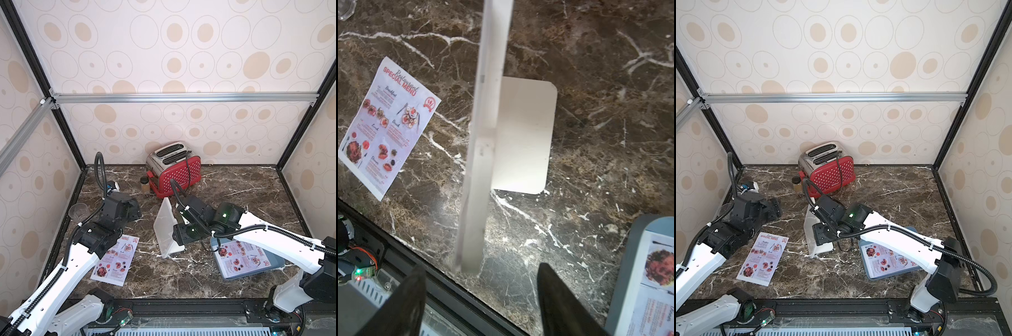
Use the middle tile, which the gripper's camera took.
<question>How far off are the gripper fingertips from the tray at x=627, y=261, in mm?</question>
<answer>234 mm</answer>
